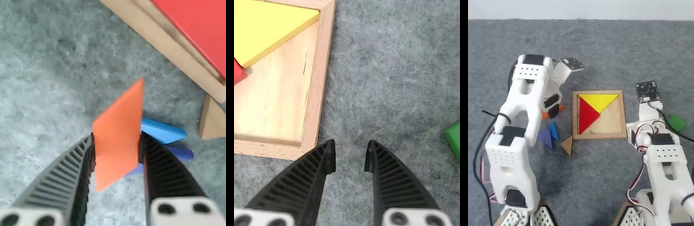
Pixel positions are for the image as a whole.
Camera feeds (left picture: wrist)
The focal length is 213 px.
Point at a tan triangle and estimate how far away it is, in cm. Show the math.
Location: (215, 123)
Endpoints: (200, 135), (225, 113)
Apparent size = sqrt((225 - 200)^2 + (135 - 113)^2) = 33 px
Actual size ≈ 2.4 cm
Depth = focal length * actual size / apparent size = 213 * 2.4 / 33 = 15.5 cm
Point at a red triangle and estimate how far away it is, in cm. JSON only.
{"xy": [203, 28], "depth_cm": 11.8}
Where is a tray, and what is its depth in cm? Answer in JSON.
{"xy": [170, 45], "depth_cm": 12.5}
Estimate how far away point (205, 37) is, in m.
0.121
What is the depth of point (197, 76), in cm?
13.6
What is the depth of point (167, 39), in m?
0.124
